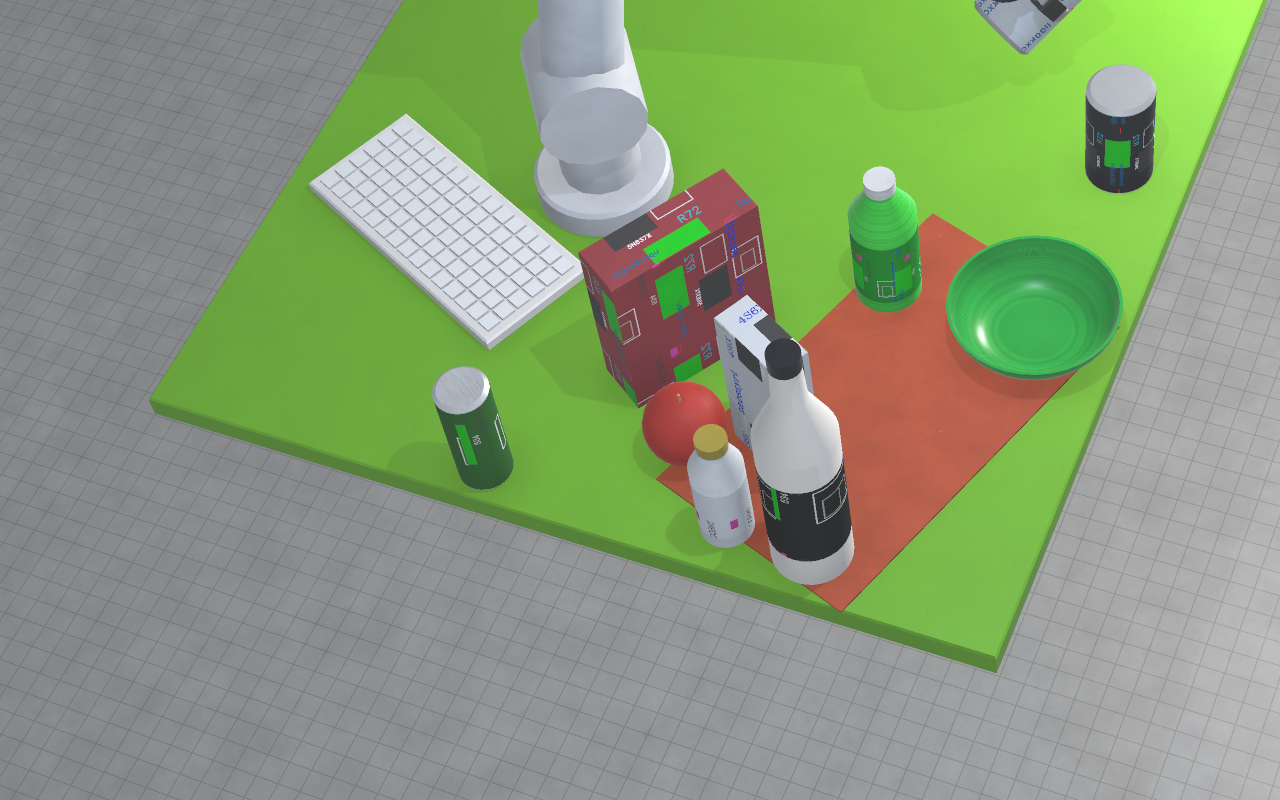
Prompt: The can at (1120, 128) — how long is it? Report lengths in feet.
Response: 0.4 feet

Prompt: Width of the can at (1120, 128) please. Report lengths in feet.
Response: 0.2 feet

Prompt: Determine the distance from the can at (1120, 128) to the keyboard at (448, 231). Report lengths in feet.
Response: 2.2 feet

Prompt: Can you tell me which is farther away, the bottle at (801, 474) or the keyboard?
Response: the keyboard

